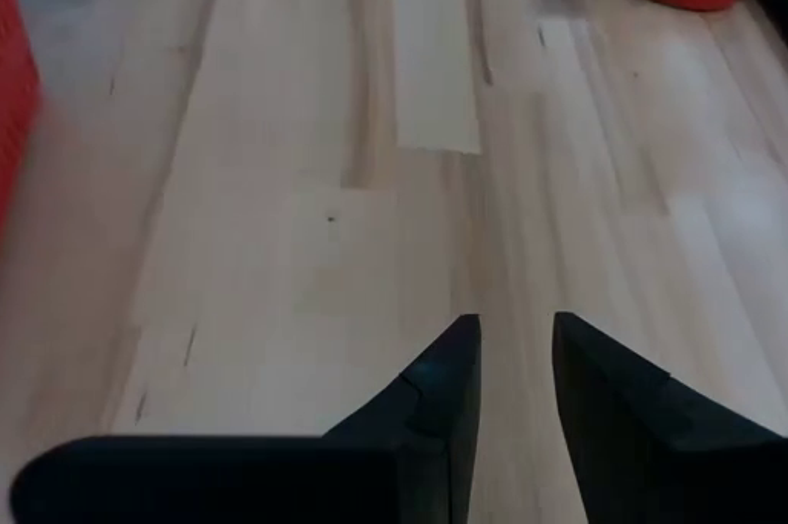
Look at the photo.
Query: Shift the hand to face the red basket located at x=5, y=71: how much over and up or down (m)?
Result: left by 0.176 meters, up by 0.054 meters
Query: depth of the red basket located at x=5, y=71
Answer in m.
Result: 0.176 meters
